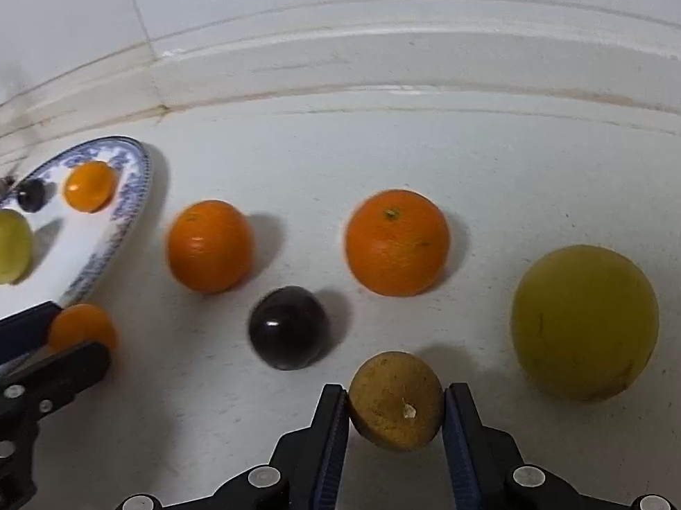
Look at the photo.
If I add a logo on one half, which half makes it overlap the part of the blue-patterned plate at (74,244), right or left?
Left
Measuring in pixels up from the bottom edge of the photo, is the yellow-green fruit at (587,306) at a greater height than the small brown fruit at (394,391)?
Yes
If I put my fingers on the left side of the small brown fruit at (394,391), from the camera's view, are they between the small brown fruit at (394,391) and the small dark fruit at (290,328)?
Yes
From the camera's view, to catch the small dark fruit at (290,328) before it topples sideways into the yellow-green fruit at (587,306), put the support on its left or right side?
Right
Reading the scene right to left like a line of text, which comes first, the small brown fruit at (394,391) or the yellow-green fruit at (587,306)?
The yellow-green fruit
